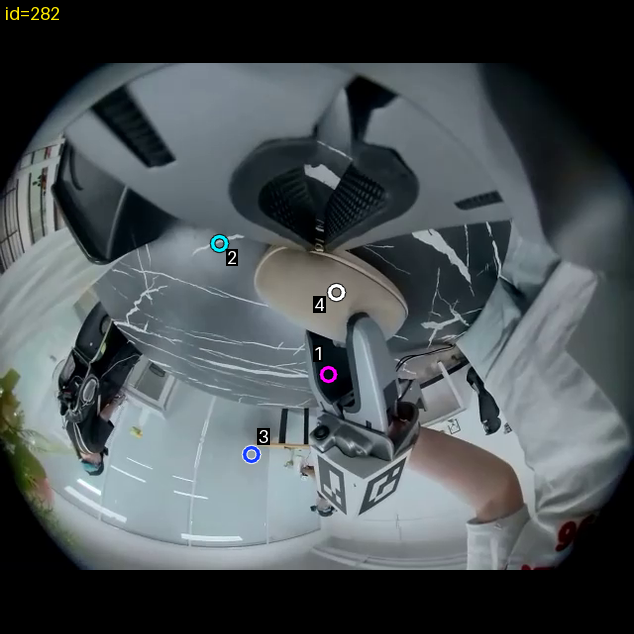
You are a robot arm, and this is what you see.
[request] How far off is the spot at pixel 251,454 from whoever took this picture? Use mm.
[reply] Approximately 1725 millimeters.
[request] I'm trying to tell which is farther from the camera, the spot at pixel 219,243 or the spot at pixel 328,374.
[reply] Looks like the spot at pixel 328,374.
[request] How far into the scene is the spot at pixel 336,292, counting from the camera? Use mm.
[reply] The depth is 113 millimeters.
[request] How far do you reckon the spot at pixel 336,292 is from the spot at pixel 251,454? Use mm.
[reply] 2816 millimeters or so.
